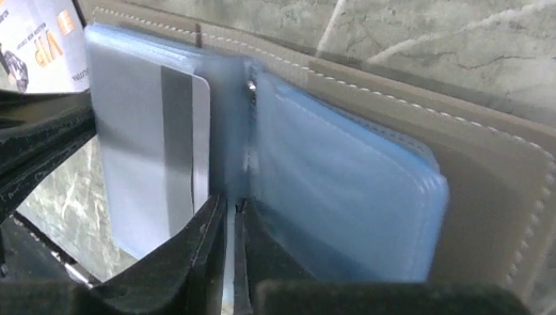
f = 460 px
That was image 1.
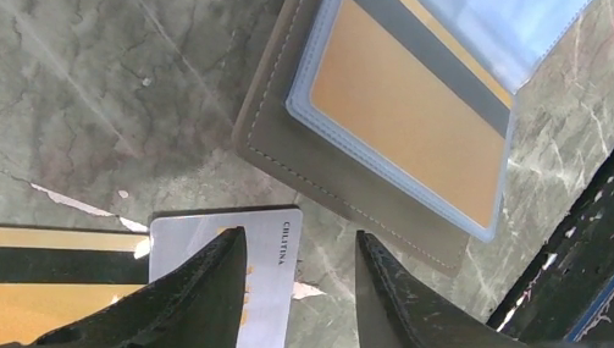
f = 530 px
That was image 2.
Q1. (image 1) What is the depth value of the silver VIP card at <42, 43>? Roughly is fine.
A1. Maybe 20 cm.

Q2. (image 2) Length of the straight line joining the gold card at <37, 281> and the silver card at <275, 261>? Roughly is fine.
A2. Best guess: 8 cm.

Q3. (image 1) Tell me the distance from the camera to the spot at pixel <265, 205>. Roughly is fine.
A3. The camera is 14 cm from the spot at pixel <265, 205>.

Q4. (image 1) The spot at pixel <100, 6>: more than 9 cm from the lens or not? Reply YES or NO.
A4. YES.

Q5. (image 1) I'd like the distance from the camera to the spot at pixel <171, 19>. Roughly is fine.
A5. Roughly 15 cm.

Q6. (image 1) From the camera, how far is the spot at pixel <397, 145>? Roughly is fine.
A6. It's roughly 10 cm from the lens.

